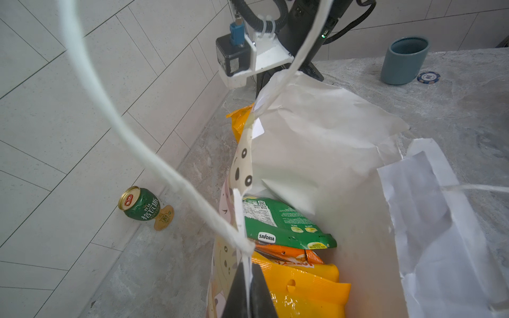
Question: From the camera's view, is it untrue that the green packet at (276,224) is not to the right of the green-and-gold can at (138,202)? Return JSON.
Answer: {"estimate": "yes"}

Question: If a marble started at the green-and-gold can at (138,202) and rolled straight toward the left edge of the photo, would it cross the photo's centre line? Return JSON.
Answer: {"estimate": "no"}

